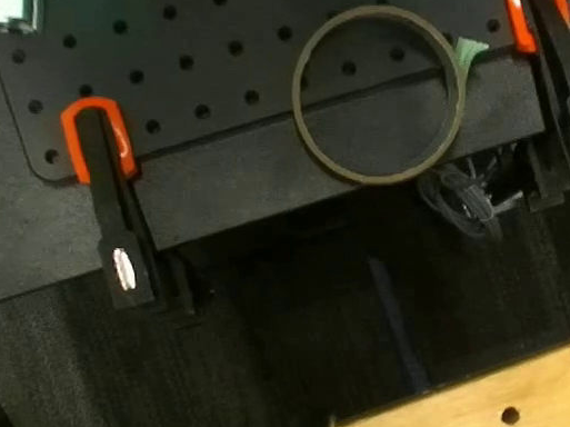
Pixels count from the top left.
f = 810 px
- How wide should I open the fingers to get around the duct tape at (453, 55)? Reply in plain English.
- Probably around 9.1 cm.
